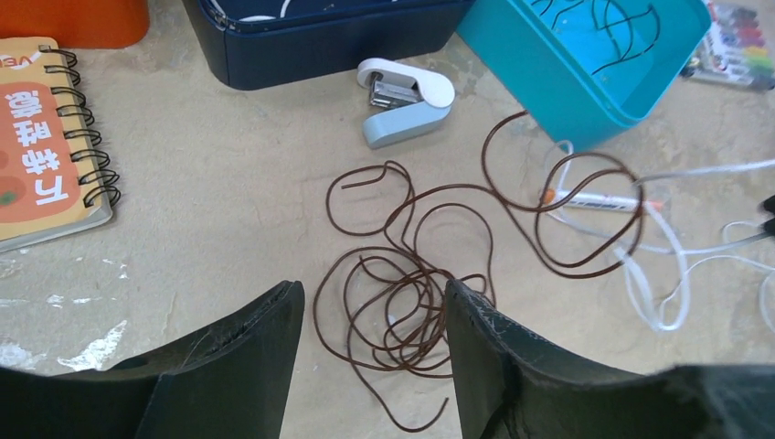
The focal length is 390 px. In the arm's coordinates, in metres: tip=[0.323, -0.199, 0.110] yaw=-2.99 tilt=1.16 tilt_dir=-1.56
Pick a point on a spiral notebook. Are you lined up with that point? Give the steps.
Spiral notebook: pixel (60, 194)
Spot straight below the gripper: (329, 311)
Error right in the image ≈ -0.140 m
Error up in the image ≈ 0.051 m
Image right, in the arm's axes = (cos(yaw), sin(yaw)) = (cos(-2.99), sin(-2.99)) = (-0.989, -0.151)
Image up, in the arm's axes = (-sin(yaw), cos(yaw)) = (0.151, -0.989)
Move = error right × image right + error up × image up = -0.140 × (-0.989, -0.151) + 0.051 × (0.151, -0.989) = (0.146, -0.029) m
New position = tip + move = (0.323, -0.199) + (0.146, -0.029) = (0.469, -0.228) m
Distance to move = √(0.146² + (-0.029)²) = 0.149 m
Lined up (within 0.02 m)? 0.149 ≥ 0.02, so no
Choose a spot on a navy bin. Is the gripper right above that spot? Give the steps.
Navy bin: pixel (265, 52)
Spot straight below the gripper: (329, 311)
Error right in the image ≈ -0.052 m
Error up in the image ≈ 0.136 m
Image right, in the arm's axes = (cos(yaw), sin(yaw)) = (cos(-2.99), sin(-2.99)) = (-0.989, -0.151)
Image up, in the arm's axes = (-sin(yaw), cos(yaw)) = (0.151, -0.989)
Move = error right × image right + error up × image up = -0.052 × (-0.989, -0.151) + 0.136 × (0.151, -0.989) = (0.072, -0.127) m
New position = tip + move = (0.323, -0.199) + (0.072, -0.127) = (0.395, -0.326) m
Distance to move = √(0.072² + (-0.127)²) = 0.146 m
Lined up (within 0.02 m)? 0.146 ≥ 0.02, so no
